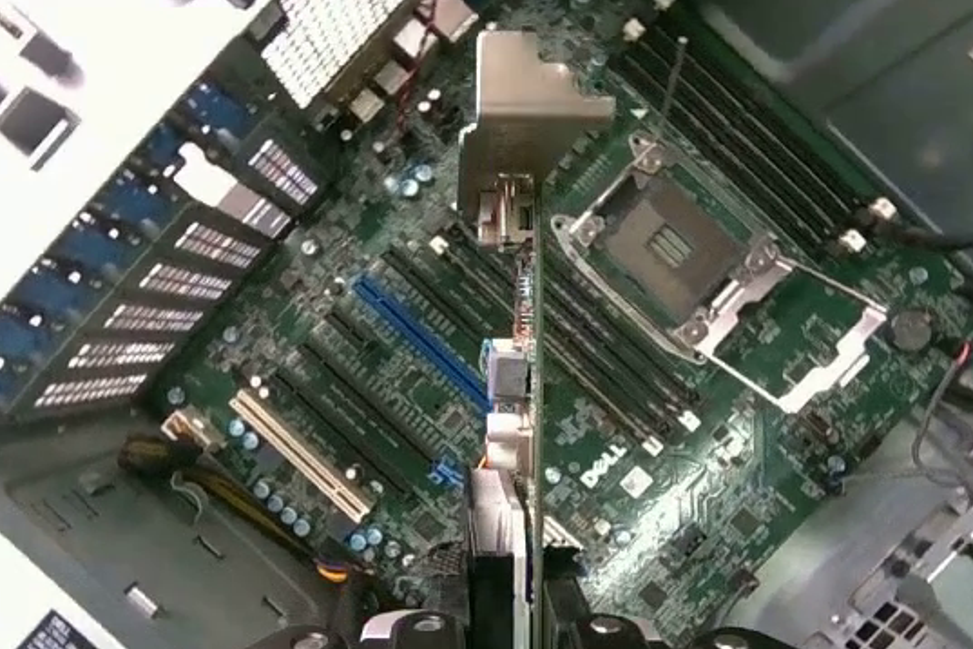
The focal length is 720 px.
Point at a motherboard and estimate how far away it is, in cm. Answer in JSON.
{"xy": [700, 437], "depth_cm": 35.4}
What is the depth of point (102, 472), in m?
0.287
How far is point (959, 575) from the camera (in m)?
0.276
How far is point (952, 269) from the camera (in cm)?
35.0
